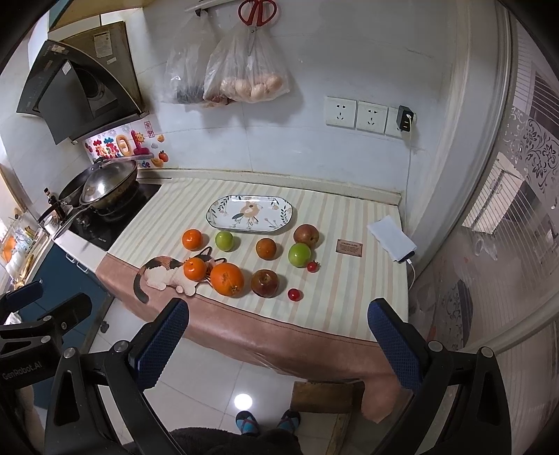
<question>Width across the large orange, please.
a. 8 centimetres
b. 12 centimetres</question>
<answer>a</answer>
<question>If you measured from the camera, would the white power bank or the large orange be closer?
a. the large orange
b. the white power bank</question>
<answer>a</answer>
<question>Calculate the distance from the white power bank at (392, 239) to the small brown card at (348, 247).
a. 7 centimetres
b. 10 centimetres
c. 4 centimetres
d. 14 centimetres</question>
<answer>d</answer>
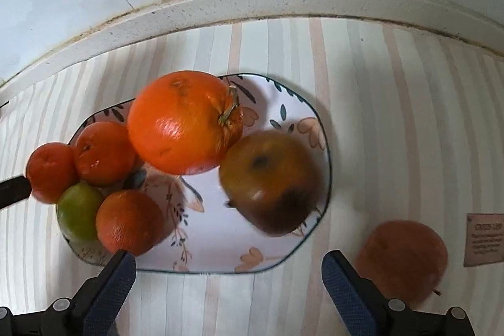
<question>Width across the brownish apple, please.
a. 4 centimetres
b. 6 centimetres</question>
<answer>b</answer>
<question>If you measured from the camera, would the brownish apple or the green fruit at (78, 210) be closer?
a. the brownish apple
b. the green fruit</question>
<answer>a</answer>
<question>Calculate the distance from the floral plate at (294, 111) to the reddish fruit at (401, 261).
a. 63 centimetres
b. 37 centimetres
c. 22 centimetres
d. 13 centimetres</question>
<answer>d</answer>
